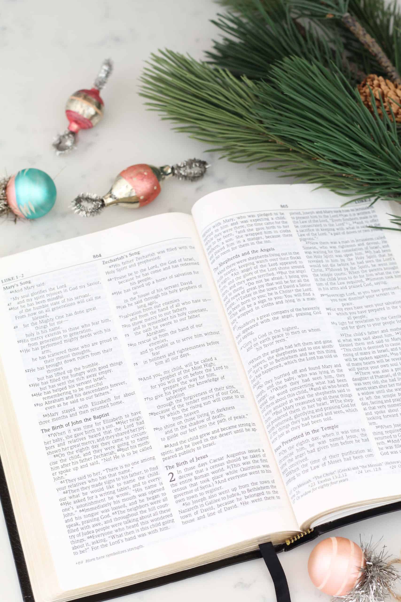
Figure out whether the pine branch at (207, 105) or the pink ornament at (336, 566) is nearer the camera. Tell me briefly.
Looks like the pink ornament.
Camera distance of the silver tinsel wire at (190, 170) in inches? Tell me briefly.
Roughly 22.4 inches from the viewpoint.
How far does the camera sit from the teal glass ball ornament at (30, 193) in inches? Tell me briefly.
21.1 inches, roughly.
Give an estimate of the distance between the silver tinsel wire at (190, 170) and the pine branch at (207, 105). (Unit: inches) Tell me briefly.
Somewhere around 1.8 inches.
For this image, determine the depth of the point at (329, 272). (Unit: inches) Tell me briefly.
Maybe 21.1 inches.
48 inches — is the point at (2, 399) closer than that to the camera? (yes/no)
yes
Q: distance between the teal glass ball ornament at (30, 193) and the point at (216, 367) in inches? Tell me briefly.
Around 6.8 inches.
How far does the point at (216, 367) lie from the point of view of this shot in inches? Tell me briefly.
Somewhere near 20.0 inches.
